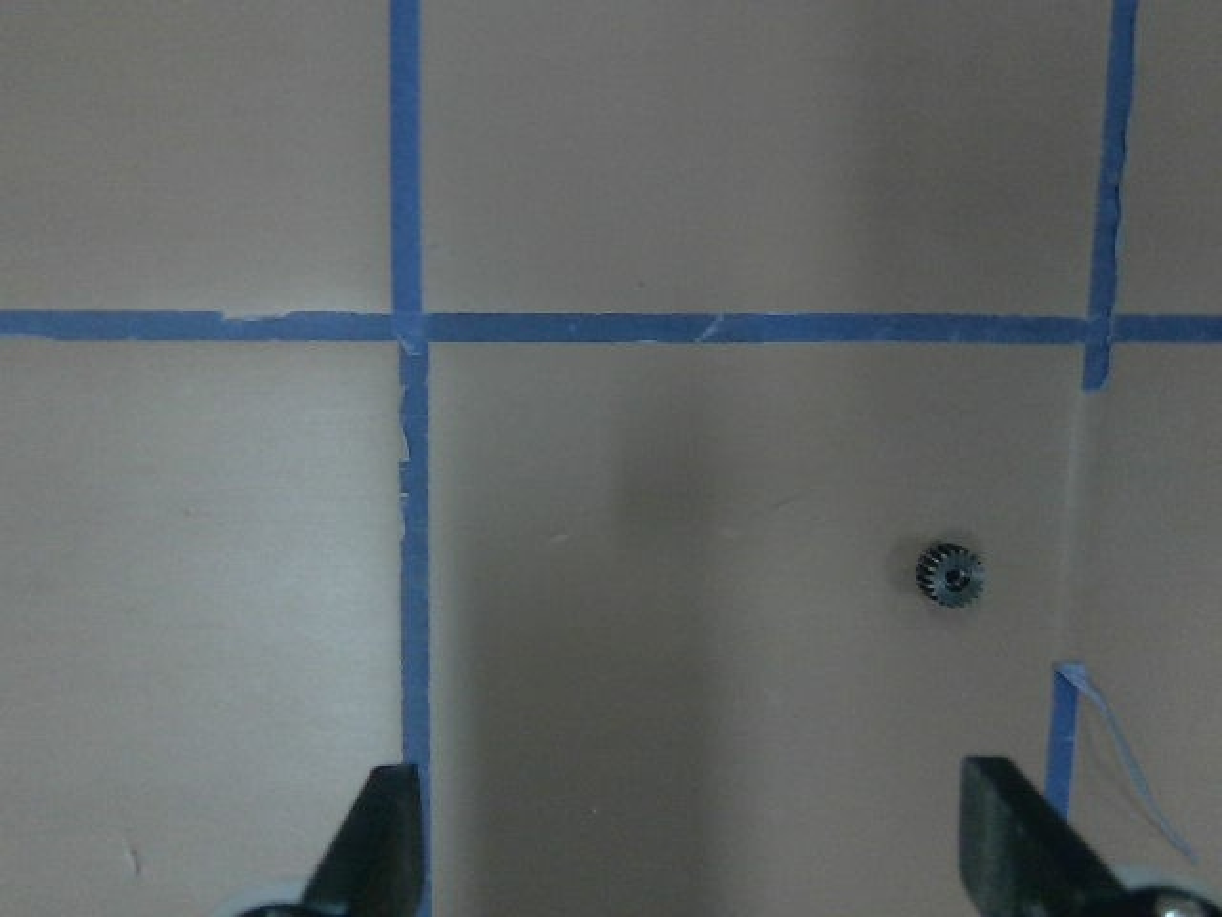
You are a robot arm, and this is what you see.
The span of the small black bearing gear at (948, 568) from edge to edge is 0.024 m.
